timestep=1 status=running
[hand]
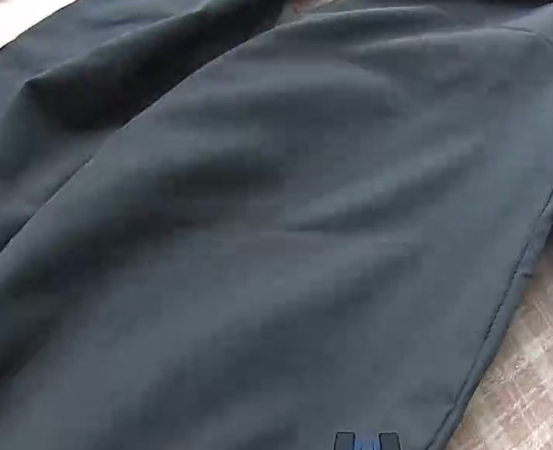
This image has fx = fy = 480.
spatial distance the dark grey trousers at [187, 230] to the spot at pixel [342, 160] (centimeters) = 8.3
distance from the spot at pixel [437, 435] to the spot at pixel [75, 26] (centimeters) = 32.4
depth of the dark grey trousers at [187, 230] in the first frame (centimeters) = 21.3
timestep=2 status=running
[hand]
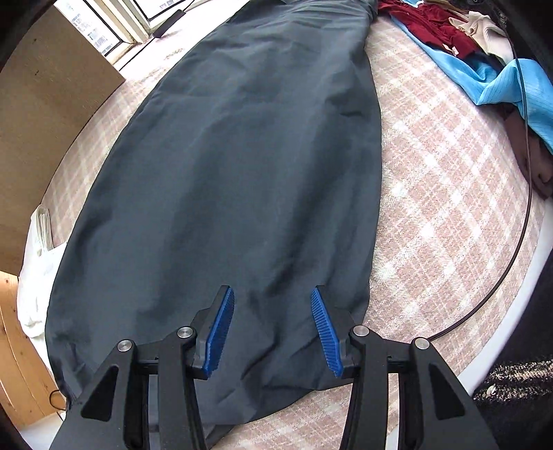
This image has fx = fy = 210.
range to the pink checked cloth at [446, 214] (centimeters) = 14.4
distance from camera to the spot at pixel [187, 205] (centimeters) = 16.0
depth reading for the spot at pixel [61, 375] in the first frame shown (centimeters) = 17.7
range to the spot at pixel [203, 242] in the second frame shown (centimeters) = 15.7
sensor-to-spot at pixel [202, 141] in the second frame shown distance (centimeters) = 16.5
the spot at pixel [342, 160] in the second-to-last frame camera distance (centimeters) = 23.6
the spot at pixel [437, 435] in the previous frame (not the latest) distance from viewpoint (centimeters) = 17.0
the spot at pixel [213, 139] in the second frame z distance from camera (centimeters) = 16.4
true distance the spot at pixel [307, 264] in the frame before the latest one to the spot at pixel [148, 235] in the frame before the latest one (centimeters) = 7.2
